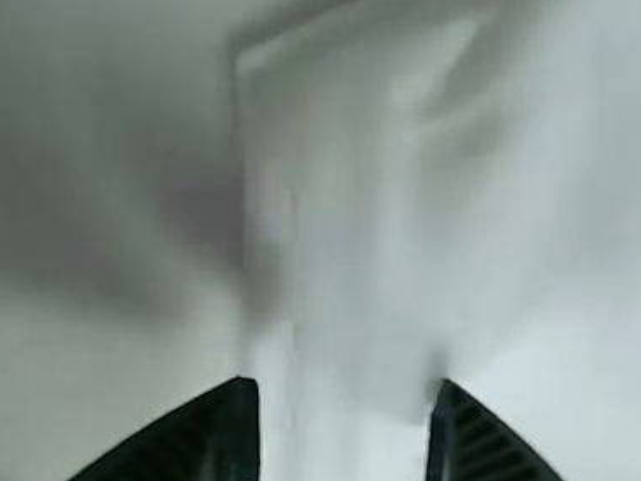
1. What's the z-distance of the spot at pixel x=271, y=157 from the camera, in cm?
12.4 cm.
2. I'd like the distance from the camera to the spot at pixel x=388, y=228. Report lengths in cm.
13.1 cm.
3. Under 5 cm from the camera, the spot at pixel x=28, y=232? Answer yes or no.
No.
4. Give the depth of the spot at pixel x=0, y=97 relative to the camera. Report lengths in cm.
12.1 cm.
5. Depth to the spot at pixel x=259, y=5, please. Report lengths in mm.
114 mm.
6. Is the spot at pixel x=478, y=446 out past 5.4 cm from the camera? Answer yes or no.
Yes.
